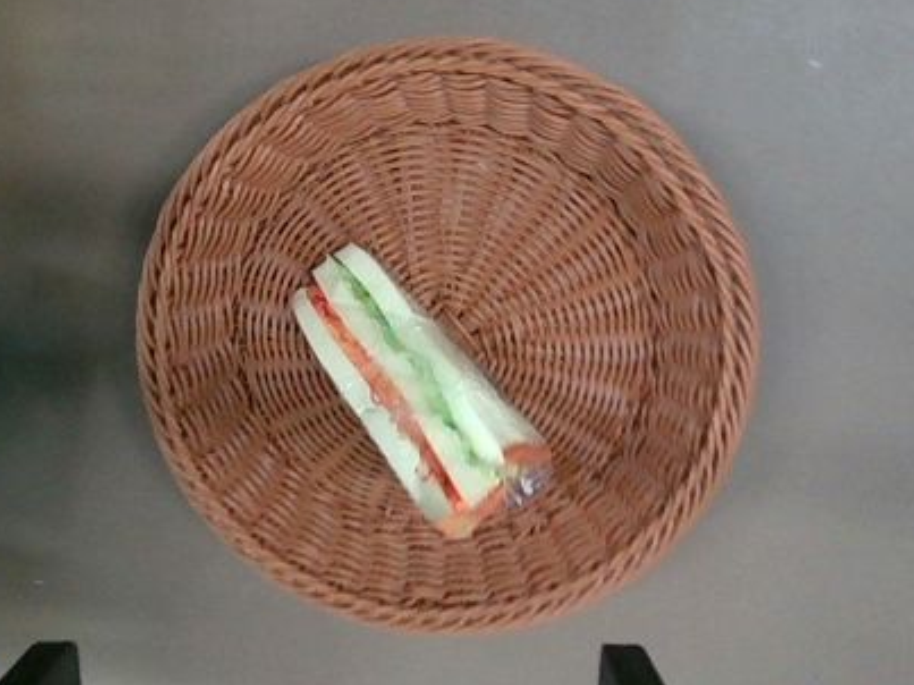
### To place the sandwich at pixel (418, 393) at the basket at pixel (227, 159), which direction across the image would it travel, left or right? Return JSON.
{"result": "left"}

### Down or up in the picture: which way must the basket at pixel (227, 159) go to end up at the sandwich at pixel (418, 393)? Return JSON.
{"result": "down"}

